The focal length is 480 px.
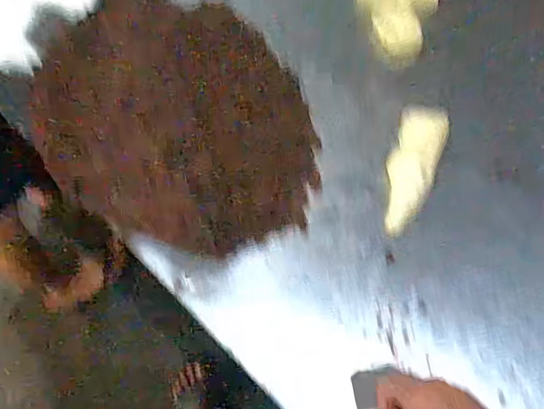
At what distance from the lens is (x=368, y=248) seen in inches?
21.71

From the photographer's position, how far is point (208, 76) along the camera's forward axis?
574mm

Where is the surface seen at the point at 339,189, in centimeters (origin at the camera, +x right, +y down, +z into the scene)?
(8.1, -1.7, 58.3)

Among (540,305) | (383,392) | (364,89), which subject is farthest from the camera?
(364,89)

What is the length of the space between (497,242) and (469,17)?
296mm

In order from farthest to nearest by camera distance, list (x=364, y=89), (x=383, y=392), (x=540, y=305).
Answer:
1. (x=364, y=89)
2. (x=540, y=305)
3. (x=383, y=392)

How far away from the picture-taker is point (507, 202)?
55.4 cm

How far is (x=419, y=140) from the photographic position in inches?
23.39

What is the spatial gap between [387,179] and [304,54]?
207mm

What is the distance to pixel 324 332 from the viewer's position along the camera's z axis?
0.522 meters

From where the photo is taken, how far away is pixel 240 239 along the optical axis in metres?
0.545

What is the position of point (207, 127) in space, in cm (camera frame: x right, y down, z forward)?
(-7.3, -8.6, 55.7)

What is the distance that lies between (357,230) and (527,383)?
251mm

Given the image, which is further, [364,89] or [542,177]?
[364,89]

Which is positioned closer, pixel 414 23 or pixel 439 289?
pixel 439 289

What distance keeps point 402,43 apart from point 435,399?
45.2 centimetres

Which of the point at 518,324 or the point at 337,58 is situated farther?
the point at 337,58

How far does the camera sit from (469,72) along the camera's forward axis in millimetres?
609

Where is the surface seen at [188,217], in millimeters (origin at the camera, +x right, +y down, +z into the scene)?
(-93, 16, 538)

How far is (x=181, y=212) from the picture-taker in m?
0.537

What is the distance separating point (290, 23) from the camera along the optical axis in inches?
26.20

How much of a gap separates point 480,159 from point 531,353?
230 millimetres

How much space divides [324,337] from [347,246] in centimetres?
10.7
